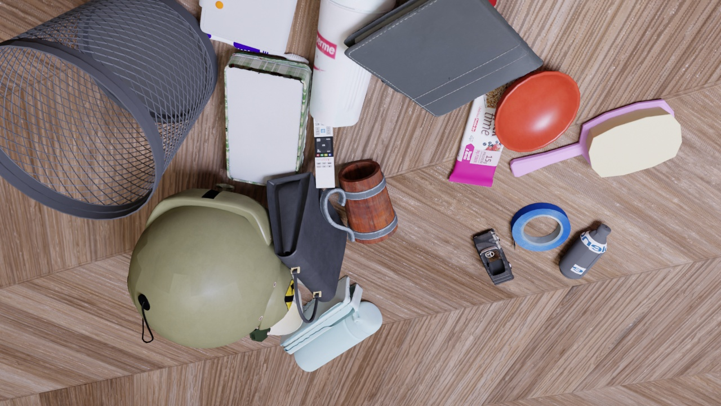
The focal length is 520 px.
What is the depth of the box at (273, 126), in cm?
75.4
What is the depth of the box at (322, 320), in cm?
99.4
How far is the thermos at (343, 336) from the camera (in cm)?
103.2
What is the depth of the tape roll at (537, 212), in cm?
85.7
